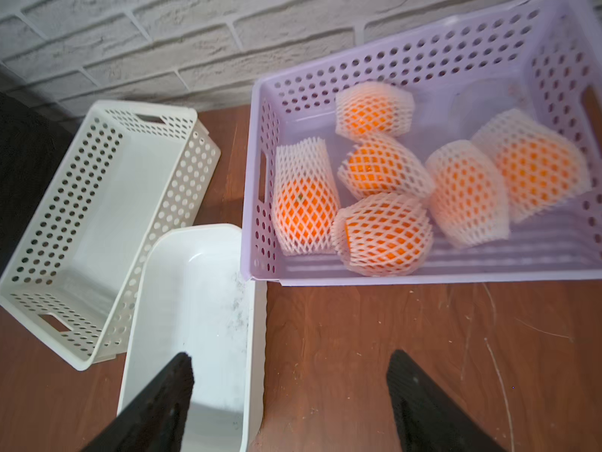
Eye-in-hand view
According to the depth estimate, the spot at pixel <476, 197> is 0.24 m from the camera.
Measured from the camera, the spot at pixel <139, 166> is 0.48 m away.
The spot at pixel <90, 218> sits 0.49 m from the camera.
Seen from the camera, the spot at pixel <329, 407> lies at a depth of 0.28 m.
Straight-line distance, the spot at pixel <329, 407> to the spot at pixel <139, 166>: 0.49 m.
